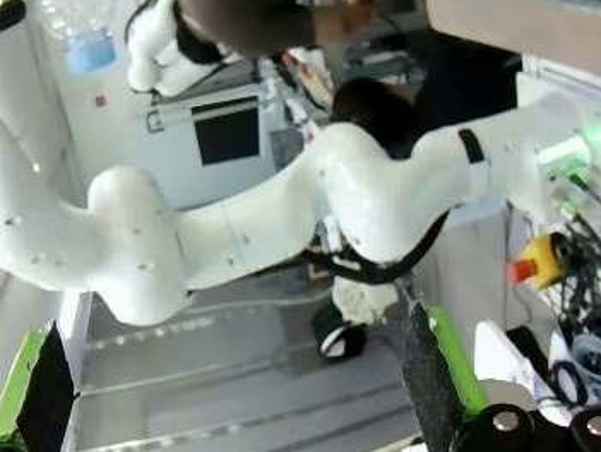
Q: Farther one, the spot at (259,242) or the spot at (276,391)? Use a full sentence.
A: Seen from the camera, of the spot at (259,242) and the spot at (276,391) the further one is the spot at (276,391).
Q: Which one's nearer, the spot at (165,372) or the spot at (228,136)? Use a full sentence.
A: In the depth comparison of the spot at (165,372) and the spot at (228,136), the closer one is the spot at (228,136).
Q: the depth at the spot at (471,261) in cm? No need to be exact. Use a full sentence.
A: The camera's distance to the spot at (471,261) comes out to 360 centimeters.
